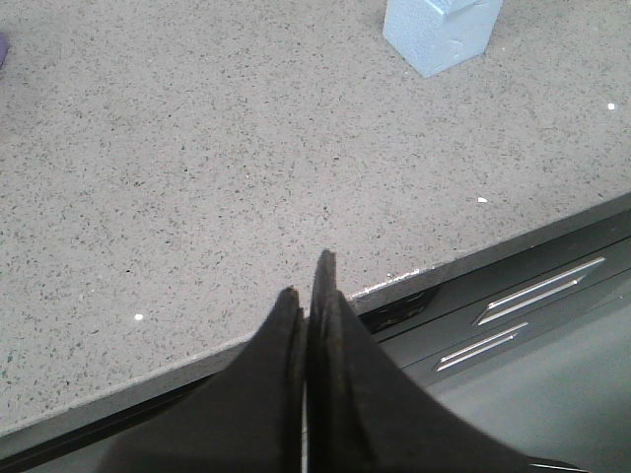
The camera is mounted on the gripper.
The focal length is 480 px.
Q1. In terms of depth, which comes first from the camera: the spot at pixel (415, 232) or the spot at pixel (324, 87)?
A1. The spot at pixel (415, 232)

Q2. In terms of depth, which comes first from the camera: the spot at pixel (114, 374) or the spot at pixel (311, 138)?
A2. The spot at pixel (114, 374)

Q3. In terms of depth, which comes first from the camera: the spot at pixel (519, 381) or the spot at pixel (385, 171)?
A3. The spot at pixel (385, 171)

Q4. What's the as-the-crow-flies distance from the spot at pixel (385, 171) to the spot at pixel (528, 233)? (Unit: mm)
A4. ~101 millimeters

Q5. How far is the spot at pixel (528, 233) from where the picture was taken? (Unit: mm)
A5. ~314 millimeters

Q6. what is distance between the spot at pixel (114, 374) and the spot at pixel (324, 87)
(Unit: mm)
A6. ~245 millimeters

